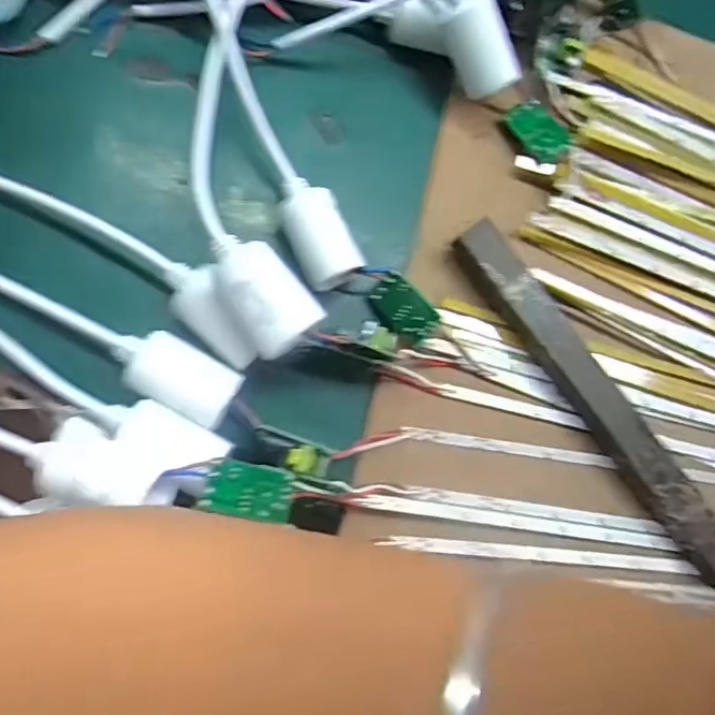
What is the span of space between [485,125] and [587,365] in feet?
0.462

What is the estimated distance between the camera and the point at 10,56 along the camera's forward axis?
28.4 cm

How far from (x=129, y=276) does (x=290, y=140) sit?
10.9cm

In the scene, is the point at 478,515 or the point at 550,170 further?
the point at 550,170

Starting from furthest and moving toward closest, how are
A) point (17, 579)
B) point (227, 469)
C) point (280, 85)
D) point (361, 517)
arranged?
point (280, 85), point (361, 517), point (227, 469), point (17, 579)

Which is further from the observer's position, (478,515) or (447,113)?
(447,113)

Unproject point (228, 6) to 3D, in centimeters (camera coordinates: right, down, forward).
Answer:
(-6.1, -16.4, 27.5)

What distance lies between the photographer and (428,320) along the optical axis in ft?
0.934

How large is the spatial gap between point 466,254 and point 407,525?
5.26 inches

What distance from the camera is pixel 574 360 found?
29.8 cm

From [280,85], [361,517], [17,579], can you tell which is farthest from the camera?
[280,85]

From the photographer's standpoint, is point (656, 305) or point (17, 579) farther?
point (656, 305)

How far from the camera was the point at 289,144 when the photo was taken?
1.022 ft

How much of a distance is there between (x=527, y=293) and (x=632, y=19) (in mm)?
179

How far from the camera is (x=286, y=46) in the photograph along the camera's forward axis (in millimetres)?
302

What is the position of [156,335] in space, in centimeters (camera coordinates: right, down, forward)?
(-8.8, -1.0, 26.1)

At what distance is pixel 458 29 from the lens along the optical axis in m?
0.293

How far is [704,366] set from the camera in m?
0.320

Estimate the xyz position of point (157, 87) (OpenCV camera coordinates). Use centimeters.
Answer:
(-10.4, -14.0, 30.6)

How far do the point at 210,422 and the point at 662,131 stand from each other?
28.1 cm

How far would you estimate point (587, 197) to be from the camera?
31.3 centimetres

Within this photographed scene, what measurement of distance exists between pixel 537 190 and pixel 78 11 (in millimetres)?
250

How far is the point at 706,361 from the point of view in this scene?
321 millimetres
